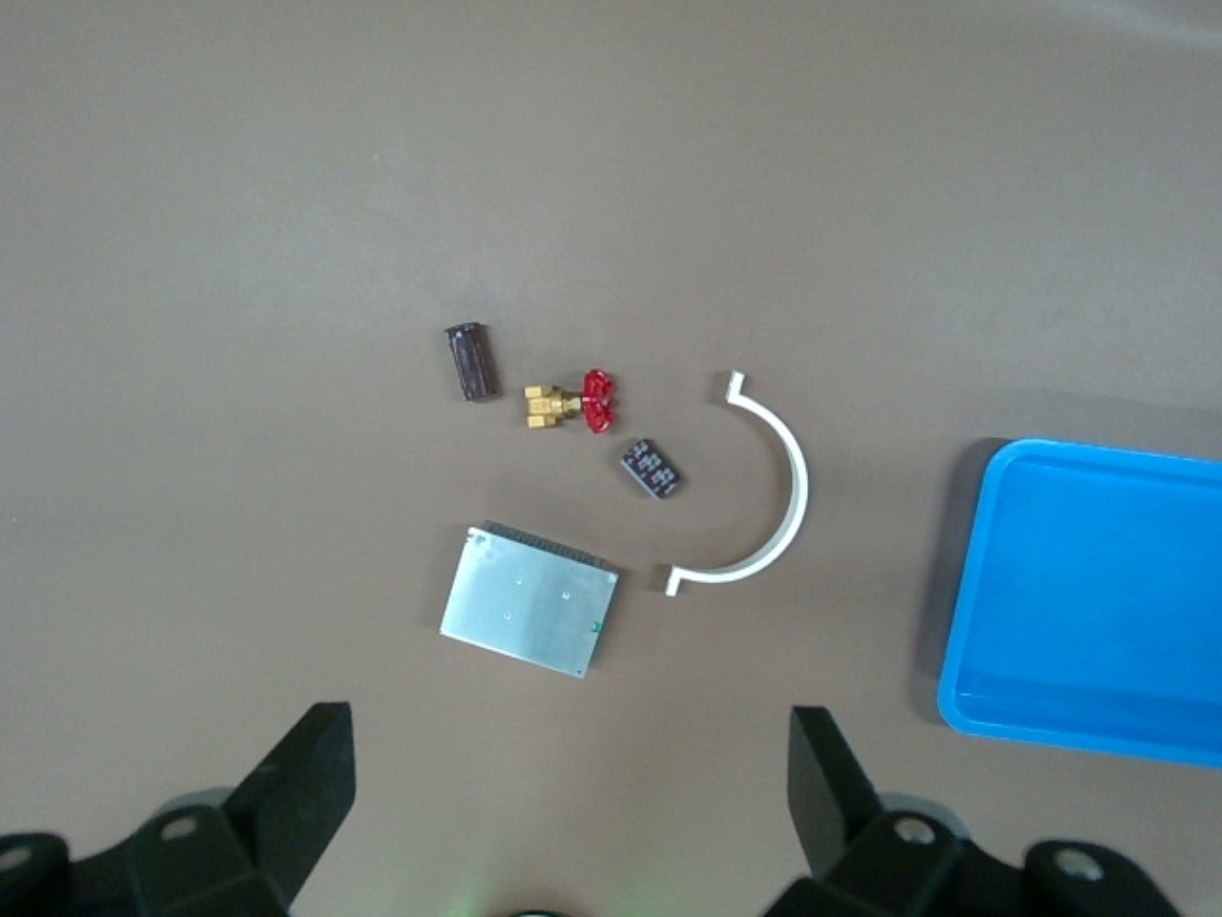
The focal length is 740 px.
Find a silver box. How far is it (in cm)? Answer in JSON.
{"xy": [527, 597], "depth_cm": 62.3}
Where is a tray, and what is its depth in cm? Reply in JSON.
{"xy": [1083, 644], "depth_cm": 65.7}
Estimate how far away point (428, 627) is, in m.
0.669
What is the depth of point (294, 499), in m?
0.653
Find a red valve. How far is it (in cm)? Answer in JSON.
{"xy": [600, 386], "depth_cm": 59.9}
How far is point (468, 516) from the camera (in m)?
0.653
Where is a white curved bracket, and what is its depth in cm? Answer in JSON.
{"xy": [799, 495], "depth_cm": 62.2}
